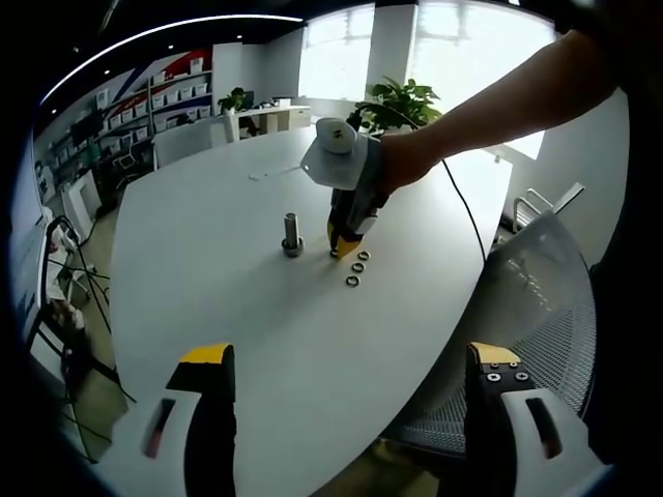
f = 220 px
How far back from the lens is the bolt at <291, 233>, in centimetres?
Roughly 32.2 cm.
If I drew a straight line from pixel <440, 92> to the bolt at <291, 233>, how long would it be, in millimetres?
~2915 mm
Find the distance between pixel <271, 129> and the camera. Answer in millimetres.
Somewhere near 2939 mm.
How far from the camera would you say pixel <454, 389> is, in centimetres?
Roughly 19.8 cm.
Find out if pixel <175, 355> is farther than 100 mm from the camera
Yes
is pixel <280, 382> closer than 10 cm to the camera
No
